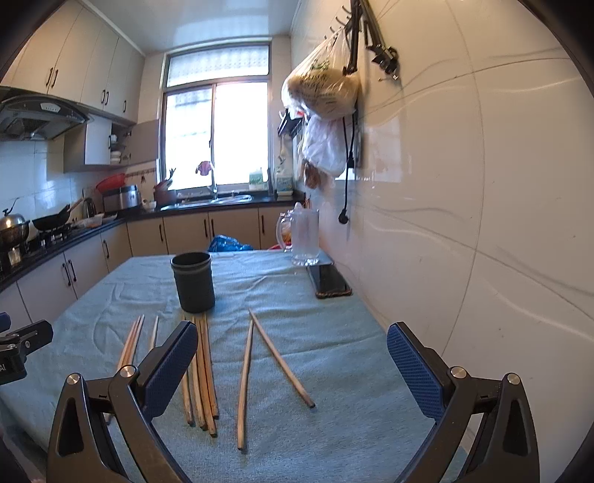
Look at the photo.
Q: Depth estimate for the spot at <266, 70>, please. Measure in feet.
A: 5.9
Q: Give the depth of the chopsticks located at <202, 368> relative to the camera. Measure in feet.
A: 0.9
Q: Which has the lower depth value, the spot at <221, 225> or the spot at <188, 125>?
A: spot at <221, 225>
